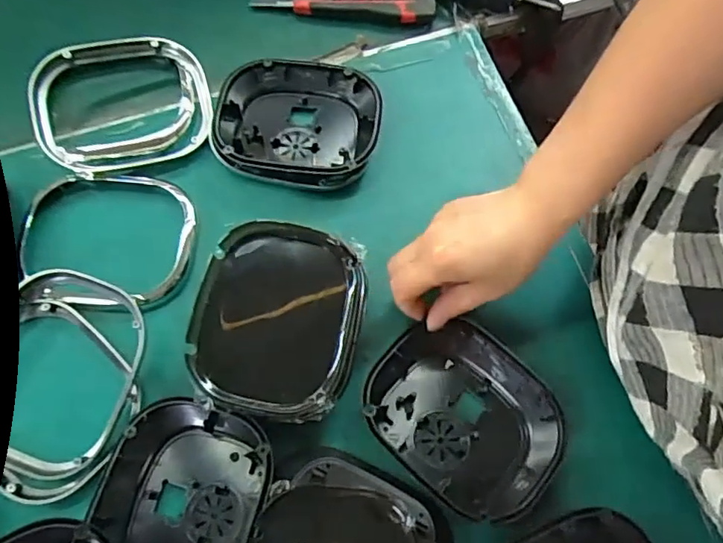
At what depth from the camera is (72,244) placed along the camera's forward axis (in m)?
0.471

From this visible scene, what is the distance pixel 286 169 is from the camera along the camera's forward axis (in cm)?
47.4

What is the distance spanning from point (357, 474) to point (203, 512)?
0.112m

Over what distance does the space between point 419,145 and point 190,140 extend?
20.8 cm

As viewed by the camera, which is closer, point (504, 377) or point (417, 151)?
point (504, 377)

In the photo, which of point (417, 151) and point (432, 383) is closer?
point (432, 383)

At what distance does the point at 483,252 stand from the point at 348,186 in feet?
0.537

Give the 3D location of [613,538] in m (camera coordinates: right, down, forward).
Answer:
(0.170, 0.180, 0.380)

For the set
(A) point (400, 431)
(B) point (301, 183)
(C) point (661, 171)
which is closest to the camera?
(C) point (661, 171)

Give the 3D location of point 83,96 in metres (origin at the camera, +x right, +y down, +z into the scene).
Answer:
(-0.259, -0.162, 0.526)

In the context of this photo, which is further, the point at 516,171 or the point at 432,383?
the point at 516,171

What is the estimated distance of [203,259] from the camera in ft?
1.581

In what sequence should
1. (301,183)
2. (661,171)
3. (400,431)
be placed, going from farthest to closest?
(301,183), (400,431), (661,171)

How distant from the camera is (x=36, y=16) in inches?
22.63

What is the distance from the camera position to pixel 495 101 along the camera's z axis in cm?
53.3

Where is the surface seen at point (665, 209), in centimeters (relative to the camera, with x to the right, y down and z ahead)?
(19.4, -4.0, 36.1)

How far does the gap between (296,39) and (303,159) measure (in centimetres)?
16.5

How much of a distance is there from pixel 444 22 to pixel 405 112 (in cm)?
11.4

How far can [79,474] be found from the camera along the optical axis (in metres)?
0.405

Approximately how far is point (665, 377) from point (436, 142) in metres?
0.285

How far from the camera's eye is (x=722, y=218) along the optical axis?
0.833 ft

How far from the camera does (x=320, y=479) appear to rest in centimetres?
38.3

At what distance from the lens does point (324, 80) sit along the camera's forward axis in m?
0.516
